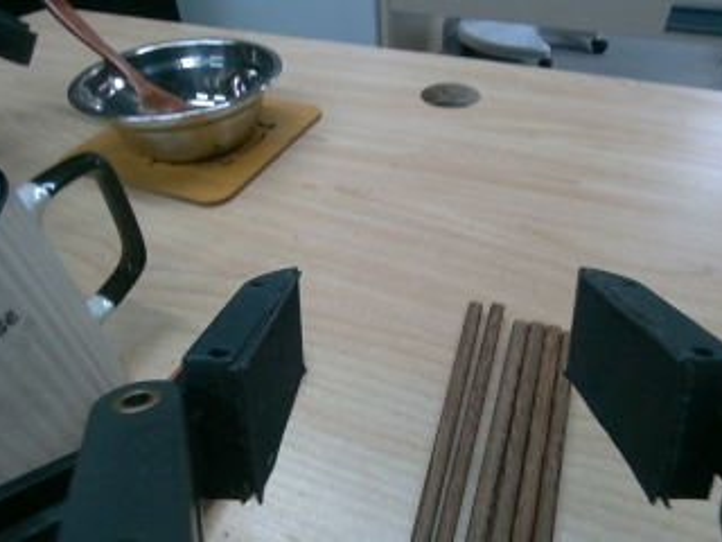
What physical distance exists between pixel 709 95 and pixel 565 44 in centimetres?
192.8

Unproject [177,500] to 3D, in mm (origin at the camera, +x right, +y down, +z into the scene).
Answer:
(-18, 23, 51)

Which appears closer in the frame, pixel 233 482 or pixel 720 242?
pixel 233 482

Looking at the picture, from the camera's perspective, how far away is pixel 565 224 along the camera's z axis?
0.272 meters

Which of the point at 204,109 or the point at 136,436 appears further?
the point at 204,109

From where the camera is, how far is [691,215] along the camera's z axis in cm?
27.2

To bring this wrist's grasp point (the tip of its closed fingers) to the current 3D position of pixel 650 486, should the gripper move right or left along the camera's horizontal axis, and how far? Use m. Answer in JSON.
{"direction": "right", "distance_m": 0.029}

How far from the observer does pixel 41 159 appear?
0.361m

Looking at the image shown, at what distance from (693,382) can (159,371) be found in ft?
0.672

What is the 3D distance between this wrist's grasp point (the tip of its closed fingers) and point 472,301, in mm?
129

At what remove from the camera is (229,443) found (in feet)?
0.239

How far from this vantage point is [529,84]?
411 millimetres

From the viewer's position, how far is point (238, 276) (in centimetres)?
25.8

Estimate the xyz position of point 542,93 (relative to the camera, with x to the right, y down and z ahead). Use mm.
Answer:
(152, -148, 398)

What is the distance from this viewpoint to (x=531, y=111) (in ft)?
1.227

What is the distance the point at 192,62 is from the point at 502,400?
13.31 inches

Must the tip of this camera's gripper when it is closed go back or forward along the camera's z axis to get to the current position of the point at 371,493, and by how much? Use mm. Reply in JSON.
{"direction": "forward", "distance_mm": 61}

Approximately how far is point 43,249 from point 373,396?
127 millimetres

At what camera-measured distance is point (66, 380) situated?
0.548 feet

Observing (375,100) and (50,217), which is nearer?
(50,217)

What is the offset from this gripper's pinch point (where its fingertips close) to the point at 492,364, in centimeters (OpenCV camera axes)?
(3.9, 3.3, 9.3)

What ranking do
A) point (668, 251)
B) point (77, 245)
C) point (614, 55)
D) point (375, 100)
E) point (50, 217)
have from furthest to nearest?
point (614, 55)
point (375, 100)
point (50, 217)
point (77, 245)
point (668, 251)

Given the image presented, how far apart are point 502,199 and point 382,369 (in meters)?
0.142

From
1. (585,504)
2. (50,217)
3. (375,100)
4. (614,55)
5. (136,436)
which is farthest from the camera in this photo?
(614,55)

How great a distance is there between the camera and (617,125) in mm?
354

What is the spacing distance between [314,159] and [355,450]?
0.702 feet

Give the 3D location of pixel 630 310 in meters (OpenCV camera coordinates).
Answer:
(0.046, 0.007, 0.080)
